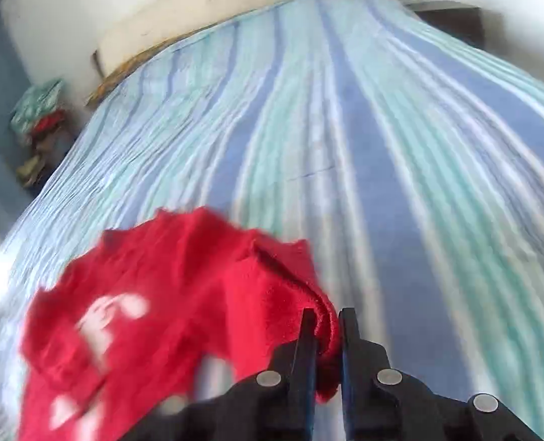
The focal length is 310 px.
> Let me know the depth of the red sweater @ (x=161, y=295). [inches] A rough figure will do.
13 inches.
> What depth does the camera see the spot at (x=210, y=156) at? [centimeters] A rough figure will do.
53 centimeters.
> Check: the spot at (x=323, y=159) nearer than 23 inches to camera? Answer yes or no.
Yes.
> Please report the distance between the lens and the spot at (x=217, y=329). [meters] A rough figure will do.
0.26 meters.
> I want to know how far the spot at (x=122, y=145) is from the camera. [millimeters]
1007 millimeters.
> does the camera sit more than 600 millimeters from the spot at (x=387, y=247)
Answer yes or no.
No.
